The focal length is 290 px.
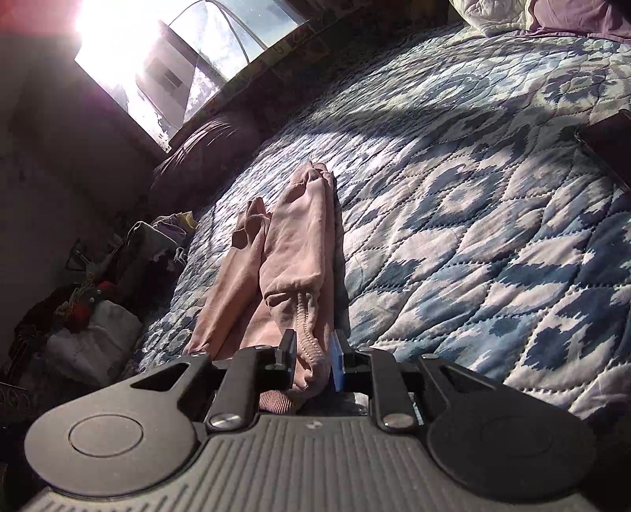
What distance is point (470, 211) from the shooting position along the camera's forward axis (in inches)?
7.39

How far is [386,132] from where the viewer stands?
1.291ft

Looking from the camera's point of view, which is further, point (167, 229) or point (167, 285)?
point (167, 229)

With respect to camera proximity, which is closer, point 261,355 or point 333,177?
point 261,355

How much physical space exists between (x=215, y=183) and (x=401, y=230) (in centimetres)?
129.1

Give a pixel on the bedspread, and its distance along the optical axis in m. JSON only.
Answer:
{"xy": [473, 236], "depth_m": 0.173}

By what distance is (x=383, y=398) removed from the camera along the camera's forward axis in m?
0.064

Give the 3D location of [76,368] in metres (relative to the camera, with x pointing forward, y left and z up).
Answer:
(0.433, 0.482, -0.211)

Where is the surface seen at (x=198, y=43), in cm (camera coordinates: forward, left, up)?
(137.7, 72.2, 142.6)

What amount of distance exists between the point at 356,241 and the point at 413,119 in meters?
0.240

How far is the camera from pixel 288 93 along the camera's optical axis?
1595 millimetres

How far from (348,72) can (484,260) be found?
1569 millimetres

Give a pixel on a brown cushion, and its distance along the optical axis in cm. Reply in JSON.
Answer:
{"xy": [204, 153], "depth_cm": 128.7}

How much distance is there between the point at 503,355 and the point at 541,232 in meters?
0.079

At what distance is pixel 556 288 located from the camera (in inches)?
4.39

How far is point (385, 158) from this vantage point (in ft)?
1.099

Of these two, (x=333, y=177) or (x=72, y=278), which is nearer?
(x=333, y=177)

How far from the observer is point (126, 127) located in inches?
64.88

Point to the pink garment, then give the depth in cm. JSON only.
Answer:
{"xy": [292, 256], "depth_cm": 28.0}

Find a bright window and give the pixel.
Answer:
[177,58]

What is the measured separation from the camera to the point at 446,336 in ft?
0.480
